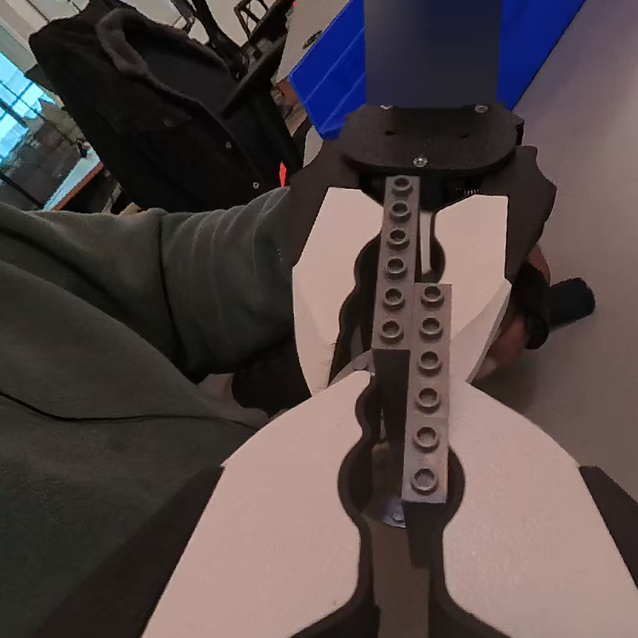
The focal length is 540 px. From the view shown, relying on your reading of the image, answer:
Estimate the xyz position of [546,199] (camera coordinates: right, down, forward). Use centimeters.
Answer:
(8.7, -4.2, 19.9)

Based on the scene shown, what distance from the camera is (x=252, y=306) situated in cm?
40.0

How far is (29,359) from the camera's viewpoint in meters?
0.314

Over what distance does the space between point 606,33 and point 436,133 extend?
0.995 feet

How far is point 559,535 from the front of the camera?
0.236 feet

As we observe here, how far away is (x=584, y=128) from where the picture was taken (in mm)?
368

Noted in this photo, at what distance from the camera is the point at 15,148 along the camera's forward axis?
5.826 m

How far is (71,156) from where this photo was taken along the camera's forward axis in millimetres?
5383

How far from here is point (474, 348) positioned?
16.9 centimetres

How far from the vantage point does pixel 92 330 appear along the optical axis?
351 mm

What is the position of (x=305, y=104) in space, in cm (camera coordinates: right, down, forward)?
(-0.2, -19.7, 57.4)

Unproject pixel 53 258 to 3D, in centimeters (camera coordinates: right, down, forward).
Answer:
(-17.4, -3.4, 41.7)

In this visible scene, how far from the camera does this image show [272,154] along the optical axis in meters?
1.459
